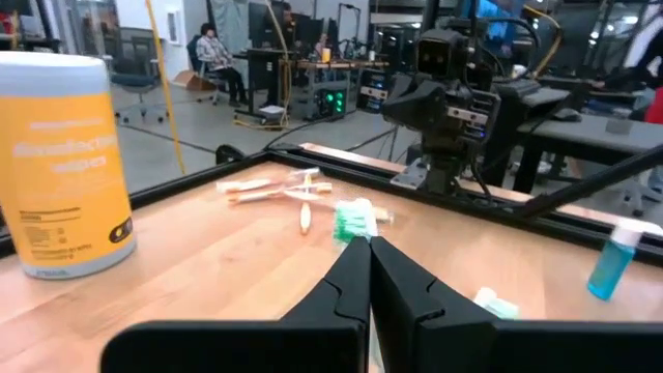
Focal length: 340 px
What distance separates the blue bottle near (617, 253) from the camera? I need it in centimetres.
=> around 37.0 cm
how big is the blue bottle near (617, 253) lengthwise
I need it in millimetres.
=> around 95 mm
